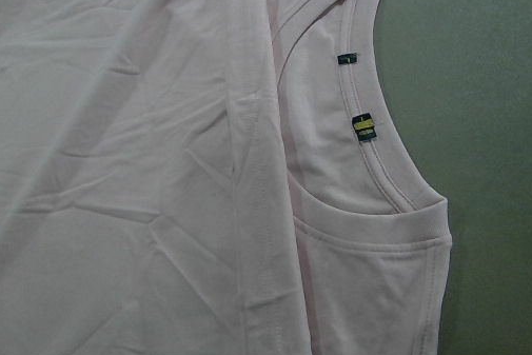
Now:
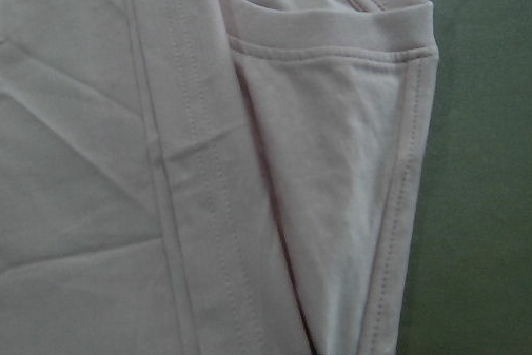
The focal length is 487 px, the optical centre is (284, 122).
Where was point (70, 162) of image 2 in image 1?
[195, 302]
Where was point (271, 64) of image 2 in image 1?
[323, 245]
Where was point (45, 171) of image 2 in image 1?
[181, 306]
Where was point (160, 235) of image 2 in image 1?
out of view
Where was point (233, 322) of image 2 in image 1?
out of view
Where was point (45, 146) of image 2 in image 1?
[181, 290]
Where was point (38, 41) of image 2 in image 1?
[180, 215]
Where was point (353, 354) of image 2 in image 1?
out of view
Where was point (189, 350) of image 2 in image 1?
out of view
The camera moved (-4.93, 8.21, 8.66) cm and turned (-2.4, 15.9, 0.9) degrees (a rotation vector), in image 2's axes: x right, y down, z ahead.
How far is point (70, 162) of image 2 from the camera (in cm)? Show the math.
Match in image 1: (195, 302)
Lens distortion: small
Without the rotation = (195, 302) rotated by (2.4, -15.9, -0.9) degrees = (50, 297)
Disparity in y = 297 - 162 = 135 px
Pixels from centre = 297 - 122 = 175 px
Depth = (focal length × move down - pixels from centre × move ahead) / disparity = (487 × 8.21 - 175 × 8.66) / 135 = (3998.27 - 1515.5) / 135 = 2482.77 / 135 = 18.4 cm
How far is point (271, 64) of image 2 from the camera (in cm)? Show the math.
Match in image 1: (323, 245)
Lens distortion: small
Without the rotation = (323, 245) rotated by (2.4, -15.9, -0.9) degrees = (189, 226)
Disparity in y = 226 - 64 = 162 px
Pixels from centre = 226 - 122 = 104 px
Depth = (focal length × move down - pixels from centre × move ahead) / disparity = (487 × 8.21 - 104 × 8.66) / 162 = (3998.27 - 900.64) / 162 = 3097.63 / 162 = 19.1 cm
